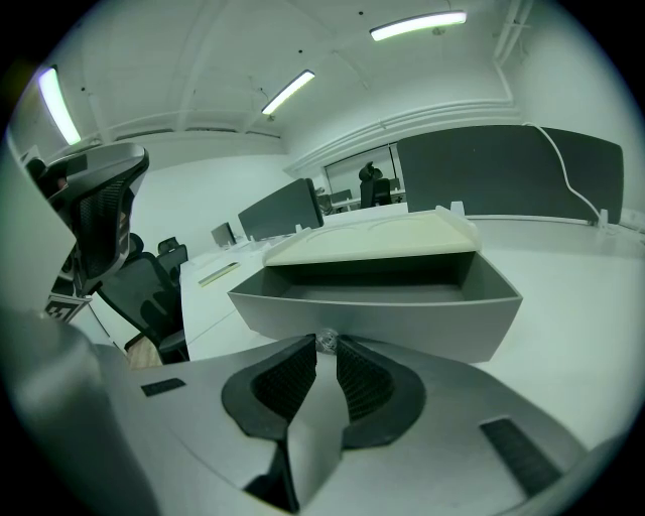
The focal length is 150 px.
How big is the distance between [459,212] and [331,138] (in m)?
3.65

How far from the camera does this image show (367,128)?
2174 mm

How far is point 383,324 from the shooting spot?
0.317 feet

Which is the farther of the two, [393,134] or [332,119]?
[332,119]

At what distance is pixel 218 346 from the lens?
0.17 m

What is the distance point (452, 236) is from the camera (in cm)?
11.3

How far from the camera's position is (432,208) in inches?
14.55

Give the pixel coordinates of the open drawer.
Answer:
(375, 301)

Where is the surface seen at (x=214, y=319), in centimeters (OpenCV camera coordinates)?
(-20.1, 10.7, 22.9)

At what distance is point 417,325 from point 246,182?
3.75m

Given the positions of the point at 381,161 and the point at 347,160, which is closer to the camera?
the point at 381,161

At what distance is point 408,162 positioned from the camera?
13.86 inches

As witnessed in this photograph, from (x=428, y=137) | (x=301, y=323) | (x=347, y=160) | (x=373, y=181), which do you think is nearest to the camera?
(x=301, y=323)

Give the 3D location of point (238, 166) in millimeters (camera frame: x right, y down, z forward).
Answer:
(-1884, -2022, 2730)

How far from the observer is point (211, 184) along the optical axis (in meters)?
2.38

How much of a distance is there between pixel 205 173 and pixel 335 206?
111.91 inches

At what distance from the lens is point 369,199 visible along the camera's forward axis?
1391mm

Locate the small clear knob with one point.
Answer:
[326, 343]

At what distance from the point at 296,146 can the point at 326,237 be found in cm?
439.4
